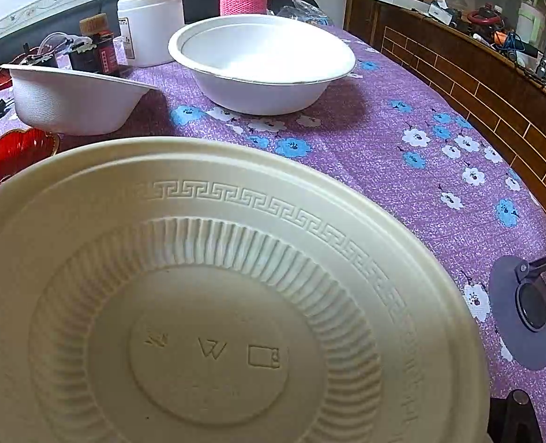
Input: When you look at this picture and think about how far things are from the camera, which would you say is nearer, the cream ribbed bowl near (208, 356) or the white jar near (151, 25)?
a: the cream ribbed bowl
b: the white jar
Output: a
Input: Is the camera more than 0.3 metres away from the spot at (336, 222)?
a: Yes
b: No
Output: b
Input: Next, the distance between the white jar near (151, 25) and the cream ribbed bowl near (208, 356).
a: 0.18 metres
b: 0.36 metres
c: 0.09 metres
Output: b
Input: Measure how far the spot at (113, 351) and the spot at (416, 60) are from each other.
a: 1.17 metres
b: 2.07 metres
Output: a
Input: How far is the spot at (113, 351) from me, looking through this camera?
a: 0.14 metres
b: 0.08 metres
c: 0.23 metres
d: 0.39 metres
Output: b
